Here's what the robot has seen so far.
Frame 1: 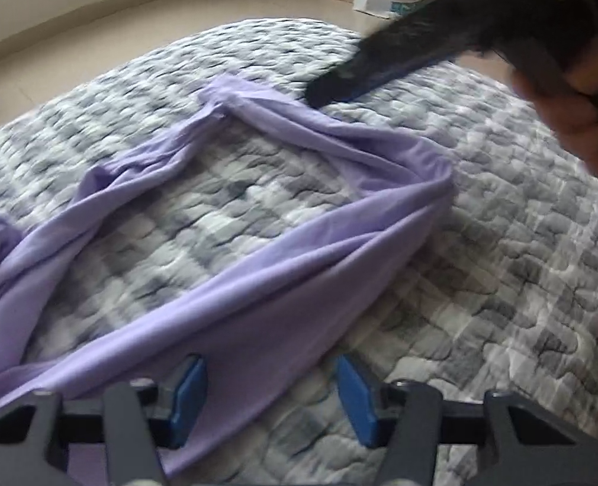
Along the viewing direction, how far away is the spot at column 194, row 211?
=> 23.7 cm.
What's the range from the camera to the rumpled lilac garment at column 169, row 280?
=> 20.3 cm.
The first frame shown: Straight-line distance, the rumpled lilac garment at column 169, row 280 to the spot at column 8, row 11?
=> 218.6 cm.
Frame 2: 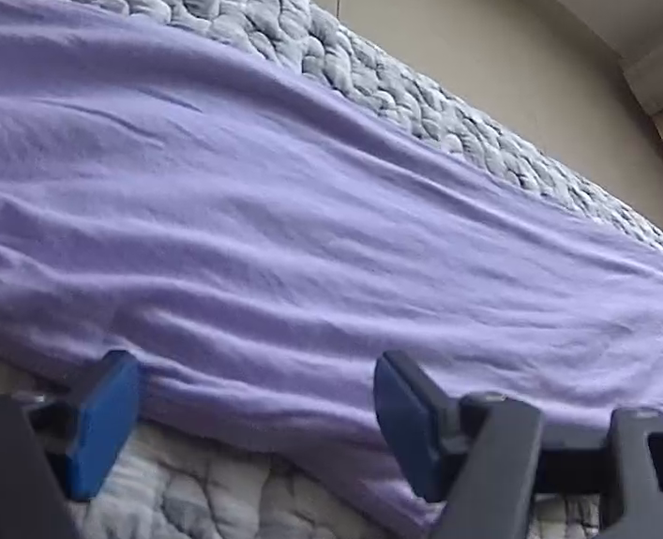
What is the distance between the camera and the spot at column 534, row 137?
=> 158.3 cm.
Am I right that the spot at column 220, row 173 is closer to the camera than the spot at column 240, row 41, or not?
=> Yes.
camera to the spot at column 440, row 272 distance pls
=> 28.3 cm.
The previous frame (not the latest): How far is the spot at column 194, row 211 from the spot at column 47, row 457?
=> 18.4 cm.
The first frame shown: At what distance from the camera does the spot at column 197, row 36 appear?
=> 44.8 cm.
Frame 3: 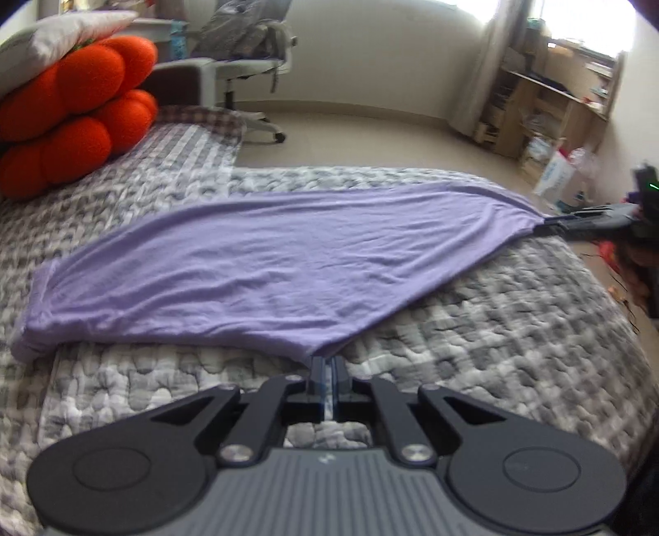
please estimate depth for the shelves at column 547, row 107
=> 152.6 cm.
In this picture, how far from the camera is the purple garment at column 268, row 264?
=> 24.3 cm.
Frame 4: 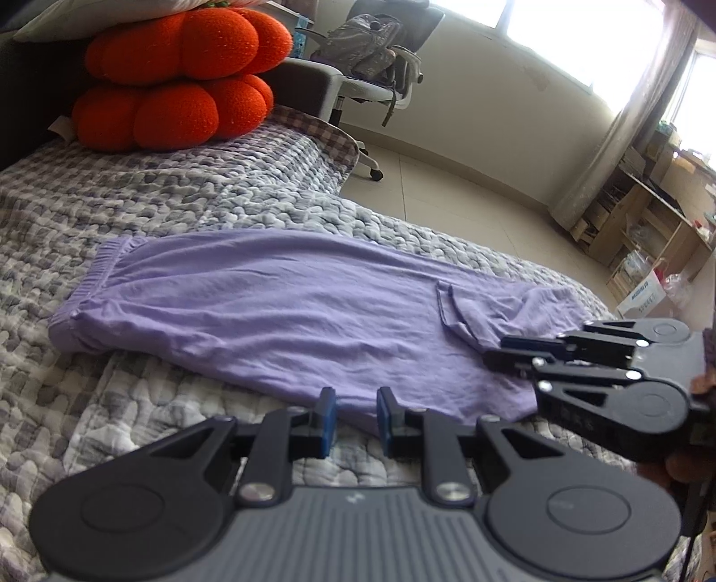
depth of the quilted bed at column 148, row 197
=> 30.0 cm.
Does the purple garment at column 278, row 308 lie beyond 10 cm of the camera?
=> Yes.
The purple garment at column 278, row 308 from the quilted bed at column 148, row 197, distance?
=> 23.4 cm.
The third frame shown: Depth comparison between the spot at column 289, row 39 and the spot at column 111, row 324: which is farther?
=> The spot at column 289, row 39.
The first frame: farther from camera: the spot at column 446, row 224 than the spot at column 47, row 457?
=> Yes.
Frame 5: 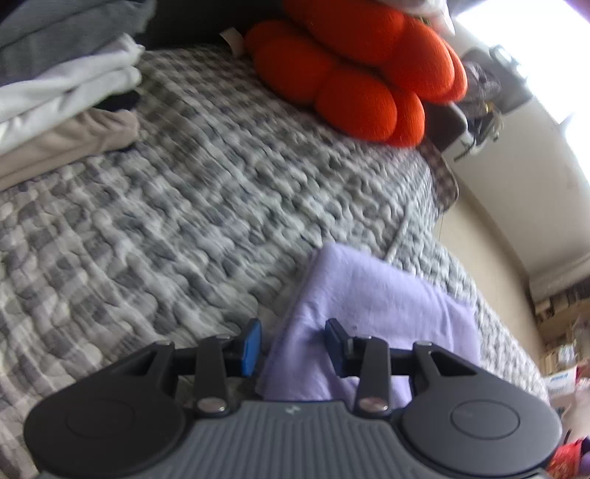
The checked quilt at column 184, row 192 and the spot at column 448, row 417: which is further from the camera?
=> The checked quilt at column 184, row 192.
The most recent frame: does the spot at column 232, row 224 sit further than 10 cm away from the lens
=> Yes.
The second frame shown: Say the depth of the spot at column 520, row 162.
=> 40.6 cm.
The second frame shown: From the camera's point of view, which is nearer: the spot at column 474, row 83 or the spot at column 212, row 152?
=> The spot at column 212, row 152.
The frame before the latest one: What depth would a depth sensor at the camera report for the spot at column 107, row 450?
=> 12.3 cm.
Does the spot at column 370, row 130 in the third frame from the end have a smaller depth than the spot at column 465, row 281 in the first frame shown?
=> No.
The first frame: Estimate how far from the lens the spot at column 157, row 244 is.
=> 22.0 cm.
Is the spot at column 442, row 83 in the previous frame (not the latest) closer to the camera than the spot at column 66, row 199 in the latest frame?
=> No.
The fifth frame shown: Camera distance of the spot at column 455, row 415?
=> 5.2 cm.
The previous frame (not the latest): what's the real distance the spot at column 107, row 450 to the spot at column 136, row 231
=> 21.9 cm.
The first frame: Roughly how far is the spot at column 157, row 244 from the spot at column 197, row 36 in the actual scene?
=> 32.7 cm.
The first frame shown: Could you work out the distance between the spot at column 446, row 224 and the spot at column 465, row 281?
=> 3.8 cm.
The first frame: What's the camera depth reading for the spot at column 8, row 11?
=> 155.4 cm.
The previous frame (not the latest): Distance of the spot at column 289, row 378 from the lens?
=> 17.8 cm.
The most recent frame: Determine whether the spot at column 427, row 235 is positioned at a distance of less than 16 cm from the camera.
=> No.
